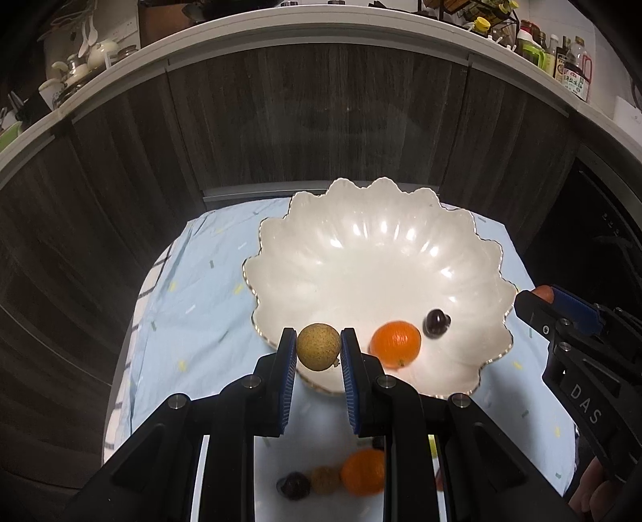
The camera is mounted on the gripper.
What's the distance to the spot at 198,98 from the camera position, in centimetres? 35
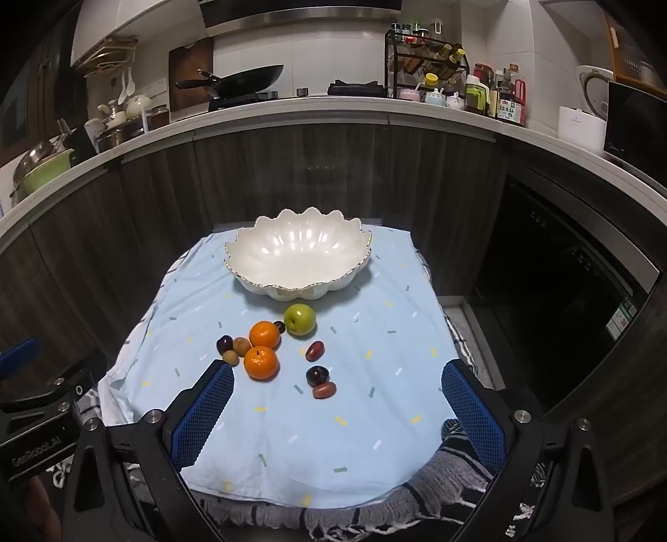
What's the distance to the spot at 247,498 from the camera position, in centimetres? 20
